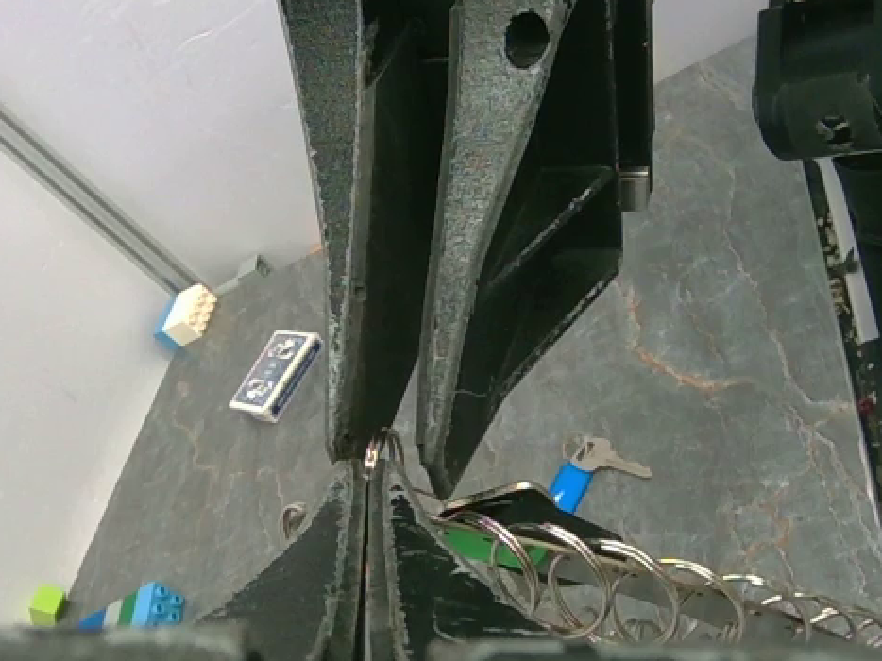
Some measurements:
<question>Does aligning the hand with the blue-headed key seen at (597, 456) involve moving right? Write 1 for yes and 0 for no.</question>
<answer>1</answer>
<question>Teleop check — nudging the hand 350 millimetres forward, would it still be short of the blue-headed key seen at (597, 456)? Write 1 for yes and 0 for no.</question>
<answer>0</answer>
